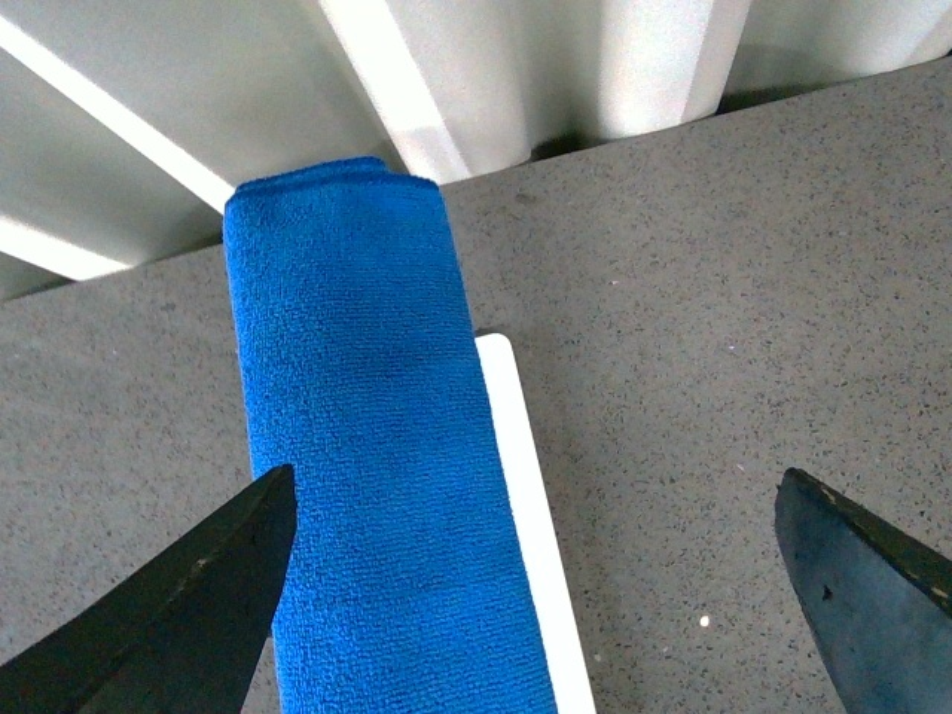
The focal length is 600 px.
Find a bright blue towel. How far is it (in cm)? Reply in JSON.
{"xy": [408, 613], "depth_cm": 22.2}
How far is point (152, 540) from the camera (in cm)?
40.4
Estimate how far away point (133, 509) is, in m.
0.414
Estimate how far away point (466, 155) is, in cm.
40.0
